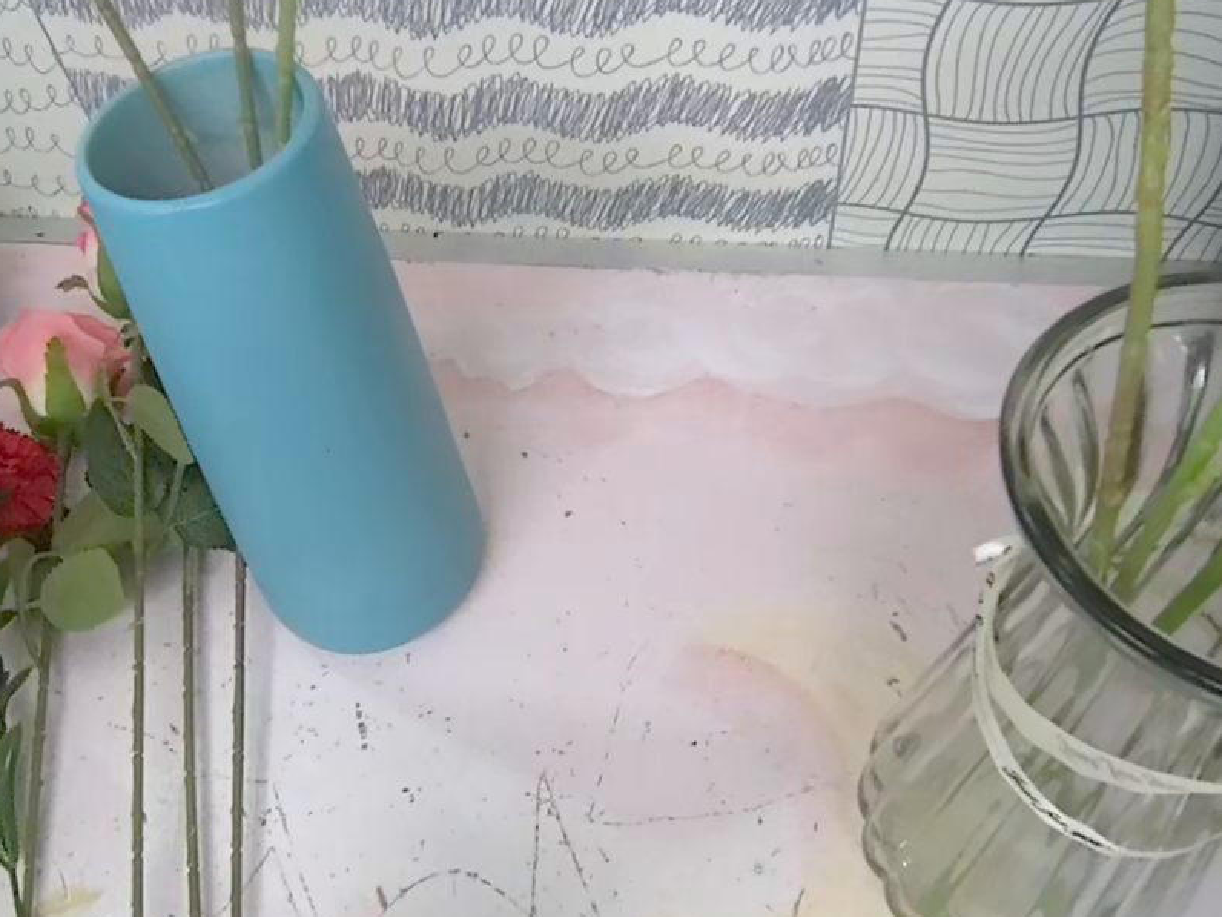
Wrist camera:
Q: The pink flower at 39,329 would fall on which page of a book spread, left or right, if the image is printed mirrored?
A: right
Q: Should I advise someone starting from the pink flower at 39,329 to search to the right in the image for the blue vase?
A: yes
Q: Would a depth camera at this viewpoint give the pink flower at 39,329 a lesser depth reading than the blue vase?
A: no
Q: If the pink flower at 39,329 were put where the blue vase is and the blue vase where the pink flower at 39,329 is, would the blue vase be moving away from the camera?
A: yes
